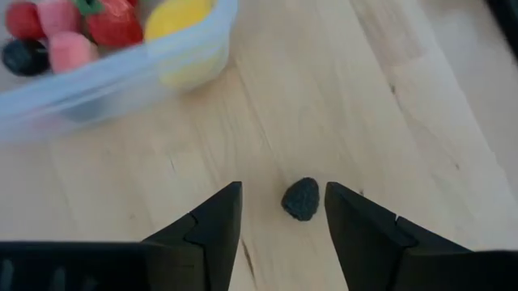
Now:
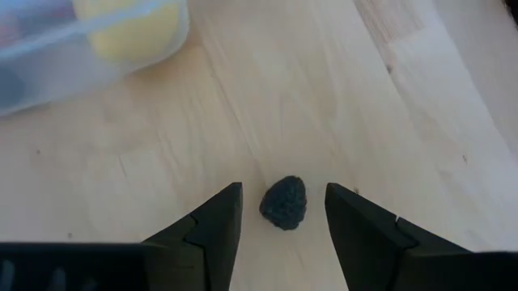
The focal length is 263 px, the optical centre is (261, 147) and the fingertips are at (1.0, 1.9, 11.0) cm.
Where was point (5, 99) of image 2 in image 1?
[90, 115]
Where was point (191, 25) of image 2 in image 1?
[229, 54]
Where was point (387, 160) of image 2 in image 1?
[389, 165]
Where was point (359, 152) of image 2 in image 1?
[365, 157]
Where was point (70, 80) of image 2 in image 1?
[135, 98]
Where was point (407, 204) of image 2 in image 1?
[405, 203]
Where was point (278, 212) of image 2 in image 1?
[295, 206]
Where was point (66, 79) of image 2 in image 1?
[133, 98]
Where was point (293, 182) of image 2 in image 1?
[309, 182]
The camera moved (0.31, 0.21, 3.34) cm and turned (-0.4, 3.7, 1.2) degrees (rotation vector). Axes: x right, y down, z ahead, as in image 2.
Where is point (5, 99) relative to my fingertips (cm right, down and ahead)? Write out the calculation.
In image 1: (90, 115)
Lens distortion: small
With the camera's turn undone = (90, 115) rotated by (0.4, -3.7, -1.2) degrees = (64, 116)
Parallax in x = 64 - 5 = 59 px
Pixels from centre = 64 - 261 = -197 px
Depth = (focal length * move right - pixels from centre * move ahead) / parallax = (263 * 0.31 - (-197) * 3.34) / 59 = (81.53 - (-657.98)) / 59 = 739.51 / 59 = 12.5 cm
Right of the camera = (x - centre x) * depth / focal length = (5 - 261) * 12.5 / 263 = -12.2 cm
Down from the camera = (y - centre y) * depth / focal length = (99 - 147) * 12.5 / 263 = -2.3 cm
Offset = (right, down, depth) - fingertips = (-12.2, -2.3, 12.5) - (1.0, 1.9, 11.0) = (-13.2, -4.2, 1.5) cm
Would the fingertips close on that exact spot? no
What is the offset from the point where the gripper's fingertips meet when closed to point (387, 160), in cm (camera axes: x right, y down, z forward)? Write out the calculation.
In image 1: (389, 165)
Lens distortion: small
With the camera's turn undone = (389, 165) rotated by (0.4, -3.7, -1.2) degrees = (369, 160)
Parallax in x = 369 - 387 = -18 px
Pixels from centre = 369 - 261 = 108 px
Depth = (focal length * move right - pixels from centre * move ahead) / parallax = (263 * 0.31 - 108 * 3.34) / (-18) = (81.53 - 360.72) / (-18) = -279.19 / (-18) = 15.5 cm
Right of the camera = (x - centre x) * depth / focal length = (387 - 261) * 15.5 / 263 = 7.4 cm
Down from the camera = (y - centre y) * depth / focal length = (160 - 147) * 15.5 / 263 = 0.8 cm
Offset = (right, down, depth) - fingertips = (7.4, 0.8, 15.5) - (1.0, 1.9, 11.0) = (6.4, -1.1, 4.5) cm
Would the fingertips close on that exact spot? no
